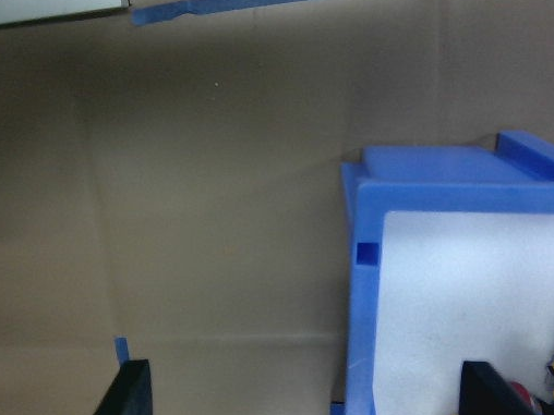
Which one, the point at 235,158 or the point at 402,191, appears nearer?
the point at 402,191

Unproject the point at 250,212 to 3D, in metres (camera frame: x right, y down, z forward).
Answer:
(-0.019, 0.004, 0.358)

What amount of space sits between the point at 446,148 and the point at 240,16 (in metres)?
0.16

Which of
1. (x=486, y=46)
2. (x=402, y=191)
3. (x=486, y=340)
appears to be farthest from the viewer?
(x=486, y=340)

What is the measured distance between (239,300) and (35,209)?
167 mm

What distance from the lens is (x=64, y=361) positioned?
406 mm

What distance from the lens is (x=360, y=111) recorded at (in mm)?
332

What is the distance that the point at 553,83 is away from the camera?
315mm

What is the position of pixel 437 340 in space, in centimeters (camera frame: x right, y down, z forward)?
(11.4, 9.5, 36.4)

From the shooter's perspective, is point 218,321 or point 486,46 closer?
point 486,46

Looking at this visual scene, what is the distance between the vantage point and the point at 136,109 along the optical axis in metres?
0.34

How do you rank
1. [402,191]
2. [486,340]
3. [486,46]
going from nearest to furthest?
[402,191], [486,46], [486,340]

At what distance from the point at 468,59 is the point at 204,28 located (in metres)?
0.17

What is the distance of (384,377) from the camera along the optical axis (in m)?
0.37

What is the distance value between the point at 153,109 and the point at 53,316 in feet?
0.62

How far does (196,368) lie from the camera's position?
15.66 inches

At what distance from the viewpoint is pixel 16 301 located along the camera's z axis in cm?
39.3

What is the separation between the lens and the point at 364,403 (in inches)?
9.42

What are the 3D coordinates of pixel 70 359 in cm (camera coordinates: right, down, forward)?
(-16.9, 12.5, 40.5)

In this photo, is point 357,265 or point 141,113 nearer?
point 357,265

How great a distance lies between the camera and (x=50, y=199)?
1.200ft

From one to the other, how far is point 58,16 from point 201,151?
0.13 meters

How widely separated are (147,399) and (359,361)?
11.9 cm
